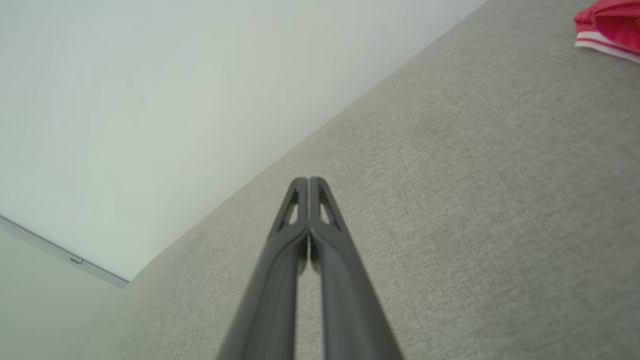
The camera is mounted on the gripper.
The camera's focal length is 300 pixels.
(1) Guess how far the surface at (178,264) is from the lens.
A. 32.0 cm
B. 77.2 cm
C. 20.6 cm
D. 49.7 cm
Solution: D
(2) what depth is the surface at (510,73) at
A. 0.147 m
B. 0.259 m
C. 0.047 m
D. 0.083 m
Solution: B
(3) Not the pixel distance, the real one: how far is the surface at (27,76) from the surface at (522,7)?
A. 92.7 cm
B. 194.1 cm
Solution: A
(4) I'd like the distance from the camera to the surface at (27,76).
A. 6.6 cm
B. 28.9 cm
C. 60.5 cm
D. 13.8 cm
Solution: C
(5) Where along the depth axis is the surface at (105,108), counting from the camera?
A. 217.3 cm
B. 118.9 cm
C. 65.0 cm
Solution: C
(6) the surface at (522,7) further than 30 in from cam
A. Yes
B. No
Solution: B
